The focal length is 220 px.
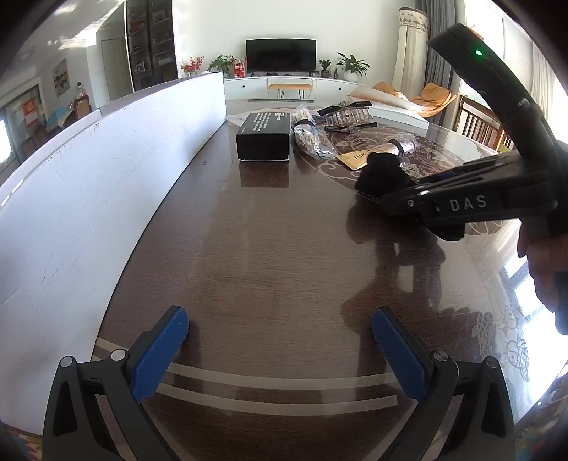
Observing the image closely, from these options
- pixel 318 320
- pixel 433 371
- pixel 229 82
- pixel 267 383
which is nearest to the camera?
pixel 433 371

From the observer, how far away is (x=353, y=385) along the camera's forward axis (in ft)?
0.28

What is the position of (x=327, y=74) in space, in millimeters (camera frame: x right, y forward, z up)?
(644, 2181, 2265)

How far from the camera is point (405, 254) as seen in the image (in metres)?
0.14

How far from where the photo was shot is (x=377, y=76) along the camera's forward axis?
202.2cm

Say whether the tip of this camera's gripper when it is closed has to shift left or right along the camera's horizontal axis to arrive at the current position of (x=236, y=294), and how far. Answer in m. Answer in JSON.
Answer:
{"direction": "left", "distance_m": 0.024}

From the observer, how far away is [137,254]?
14.2 centimetres

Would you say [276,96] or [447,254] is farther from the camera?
[276,96]

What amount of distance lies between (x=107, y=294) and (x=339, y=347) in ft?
0.49

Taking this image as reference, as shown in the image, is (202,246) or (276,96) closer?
(202,246)

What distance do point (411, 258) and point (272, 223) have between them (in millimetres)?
109

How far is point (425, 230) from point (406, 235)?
0.03 meters

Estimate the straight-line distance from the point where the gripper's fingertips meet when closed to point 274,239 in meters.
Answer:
0.04

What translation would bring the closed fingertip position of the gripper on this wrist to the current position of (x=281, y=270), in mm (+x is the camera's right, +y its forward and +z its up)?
(2, 4, 19)

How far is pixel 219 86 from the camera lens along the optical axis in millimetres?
288

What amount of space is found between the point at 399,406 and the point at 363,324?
5.3 cm

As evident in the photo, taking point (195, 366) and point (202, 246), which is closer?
point (195, 366)

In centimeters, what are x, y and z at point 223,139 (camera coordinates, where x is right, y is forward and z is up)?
(-8.1, 28.6, 15.5)

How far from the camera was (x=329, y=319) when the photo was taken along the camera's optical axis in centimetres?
11.2

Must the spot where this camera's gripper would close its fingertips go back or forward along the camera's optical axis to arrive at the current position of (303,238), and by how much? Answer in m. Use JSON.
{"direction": "forward", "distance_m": 0.023}

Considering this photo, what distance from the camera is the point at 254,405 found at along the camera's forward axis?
0.08 metres

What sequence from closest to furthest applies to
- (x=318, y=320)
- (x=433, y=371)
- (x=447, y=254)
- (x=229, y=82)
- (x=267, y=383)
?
1. (x=433, y=371)
2. (x=267, y=383)
3. (x=318, y=320)
4. (x=447, y=254)
5. (x=229, y=82)

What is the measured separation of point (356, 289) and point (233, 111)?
0.45 metres

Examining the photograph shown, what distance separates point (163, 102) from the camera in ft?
0.49

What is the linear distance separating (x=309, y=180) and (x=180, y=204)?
4.90 inches

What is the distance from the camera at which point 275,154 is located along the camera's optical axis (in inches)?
8.70

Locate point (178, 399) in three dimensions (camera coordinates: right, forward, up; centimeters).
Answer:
(-5.0, 8.0, -7.7)
